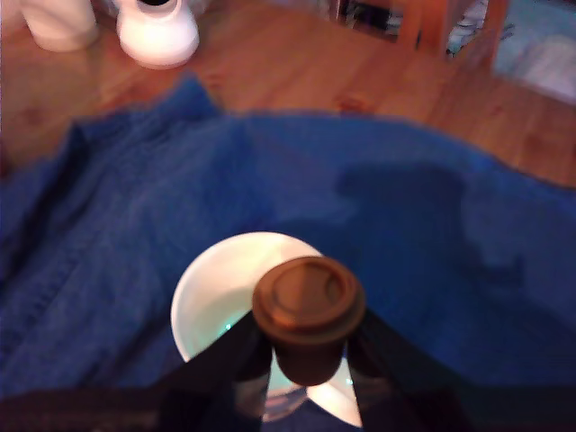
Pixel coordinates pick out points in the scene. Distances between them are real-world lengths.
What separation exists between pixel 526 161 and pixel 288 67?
0.258 metres

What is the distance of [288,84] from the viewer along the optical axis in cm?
42.9

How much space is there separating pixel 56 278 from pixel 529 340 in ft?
0.960

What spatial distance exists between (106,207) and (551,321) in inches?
11.90

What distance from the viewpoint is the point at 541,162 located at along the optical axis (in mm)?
382

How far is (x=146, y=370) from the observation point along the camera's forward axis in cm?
23.9

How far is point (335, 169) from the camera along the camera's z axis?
1.062ft

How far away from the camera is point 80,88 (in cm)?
39.8

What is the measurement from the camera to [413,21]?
1.750 ft

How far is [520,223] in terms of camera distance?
296 mm

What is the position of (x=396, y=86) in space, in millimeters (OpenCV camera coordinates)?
(114, -143, 439)

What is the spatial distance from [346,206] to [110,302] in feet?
0.590

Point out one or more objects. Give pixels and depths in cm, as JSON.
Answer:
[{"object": "reddish-brown capsule", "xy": [307, 315], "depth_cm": 9.9}, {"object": "wooden table", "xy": [298, 72], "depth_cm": 44.3}]

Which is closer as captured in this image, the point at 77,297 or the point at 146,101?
the point at 77,297

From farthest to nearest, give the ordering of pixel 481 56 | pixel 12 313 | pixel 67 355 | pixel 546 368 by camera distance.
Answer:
pixel 481 56 > pixel 546 368 > pixel 12 313 > pixel 67 355

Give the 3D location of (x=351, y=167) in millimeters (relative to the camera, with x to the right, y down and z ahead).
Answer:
(49, -42, 327)

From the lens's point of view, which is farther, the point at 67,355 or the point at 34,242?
the point at 34,242

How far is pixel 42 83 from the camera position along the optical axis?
398 millimetres
